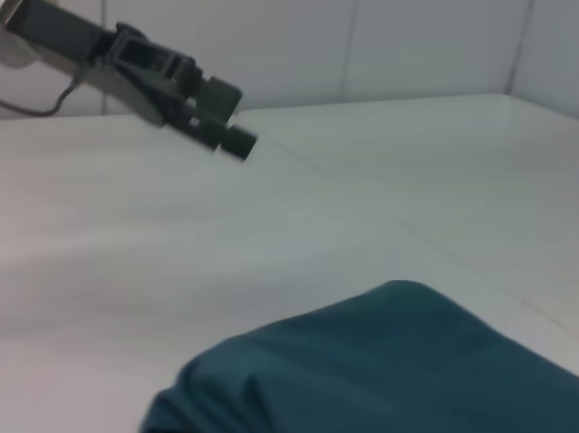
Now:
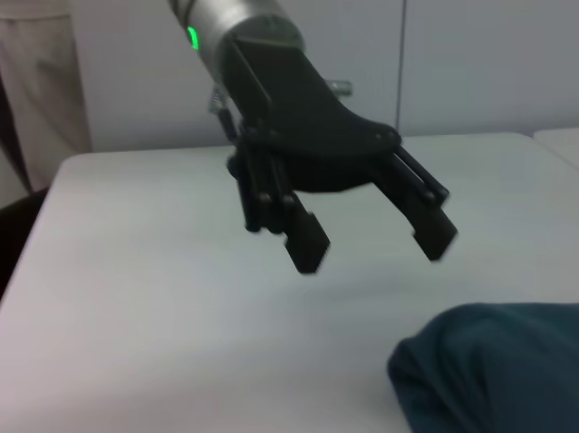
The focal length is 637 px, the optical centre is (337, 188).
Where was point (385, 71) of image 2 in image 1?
hidden
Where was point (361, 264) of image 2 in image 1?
[57, 228]
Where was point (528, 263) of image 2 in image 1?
[224, 215]
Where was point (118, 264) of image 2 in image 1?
out of view
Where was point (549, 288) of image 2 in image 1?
[241, 232]
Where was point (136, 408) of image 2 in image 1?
out of view
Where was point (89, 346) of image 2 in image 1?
out of view
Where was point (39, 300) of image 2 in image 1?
out of view
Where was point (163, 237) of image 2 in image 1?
out of view
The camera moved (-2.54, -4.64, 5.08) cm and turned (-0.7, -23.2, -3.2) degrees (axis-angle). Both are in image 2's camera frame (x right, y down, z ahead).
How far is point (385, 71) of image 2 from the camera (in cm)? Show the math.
In image 1: hidden, so can't triangulate
Depth ~ 83.3 cm
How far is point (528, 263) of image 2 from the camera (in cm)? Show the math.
In image 1: (224, 215)
Lens distortion: small
Corrected for the turn = (224, 215) rotated by (0.7, 23.2, 3.2) degrees = (484, 208)
Parallax in y = 208 - 263 = -55 px
Pixels from centre = 208 - 188 = 20 px
Depth = (focal length * move down - pixels from centre * move ahead) / parallax = (637 * (-4.64) - 20 * 5.08) / (-55) = (-2955.68 - 101.6) / (-55) = -3057.28 / (-55) = 55.6 cm
